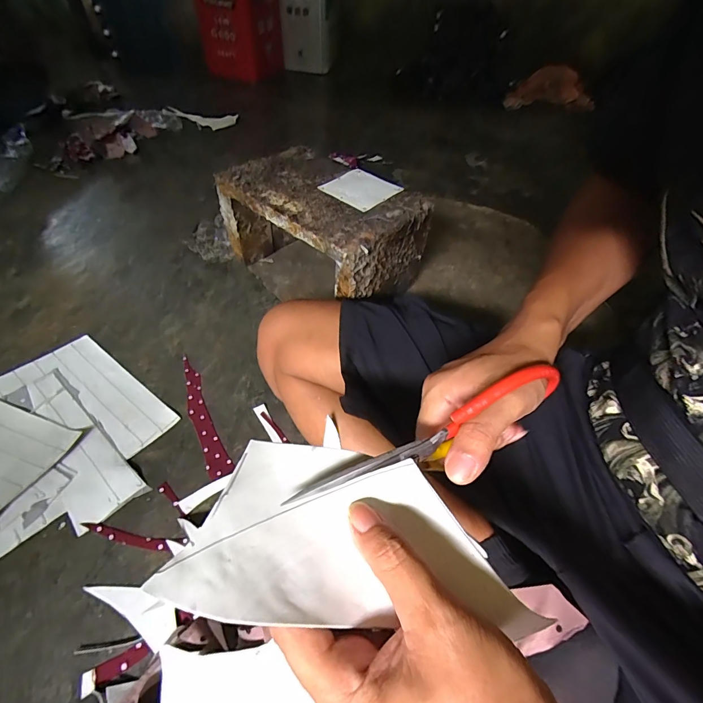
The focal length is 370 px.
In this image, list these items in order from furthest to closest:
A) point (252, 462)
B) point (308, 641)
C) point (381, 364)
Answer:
point (381, 364) → point (252, 462) → point (308, 641)

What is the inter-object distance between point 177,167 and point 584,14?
1.654 meters

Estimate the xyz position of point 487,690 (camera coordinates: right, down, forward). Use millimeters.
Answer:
(52, 129, 140)

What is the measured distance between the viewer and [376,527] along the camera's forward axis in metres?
0.191

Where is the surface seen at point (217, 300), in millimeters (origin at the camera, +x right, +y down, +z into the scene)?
(-240, -92, 662)

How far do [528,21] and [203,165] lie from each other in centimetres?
137.2

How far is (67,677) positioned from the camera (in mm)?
341

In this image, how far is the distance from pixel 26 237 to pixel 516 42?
177.4 centimetres

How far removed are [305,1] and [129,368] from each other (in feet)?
5.675

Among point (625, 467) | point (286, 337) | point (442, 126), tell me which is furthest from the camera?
point (442, 126)

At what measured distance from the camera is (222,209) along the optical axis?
0.644 meters

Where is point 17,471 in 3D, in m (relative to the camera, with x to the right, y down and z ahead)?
(-0.404, 0.145, 0.446)

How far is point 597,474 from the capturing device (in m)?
0.299

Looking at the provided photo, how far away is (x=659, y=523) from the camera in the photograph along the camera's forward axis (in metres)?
0.252

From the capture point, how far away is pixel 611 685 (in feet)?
0.932

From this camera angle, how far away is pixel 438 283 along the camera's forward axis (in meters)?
0.727

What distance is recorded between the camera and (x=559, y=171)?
3.379ft

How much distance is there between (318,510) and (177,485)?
1.064 feet

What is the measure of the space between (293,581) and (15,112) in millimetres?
1465

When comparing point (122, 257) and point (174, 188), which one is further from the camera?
point (174, 188)

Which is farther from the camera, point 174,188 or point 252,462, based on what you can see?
point 174,188

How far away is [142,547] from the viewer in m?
0.408
